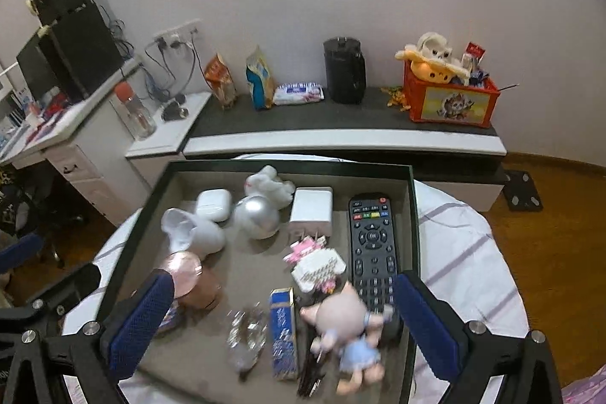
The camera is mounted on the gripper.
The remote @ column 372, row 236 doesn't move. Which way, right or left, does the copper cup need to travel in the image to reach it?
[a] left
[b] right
[b]
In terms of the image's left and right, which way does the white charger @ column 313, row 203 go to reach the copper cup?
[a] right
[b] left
[b]
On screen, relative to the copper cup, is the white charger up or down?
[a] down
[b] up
[b]
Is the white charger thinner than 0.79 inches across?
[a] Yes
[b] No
[b]
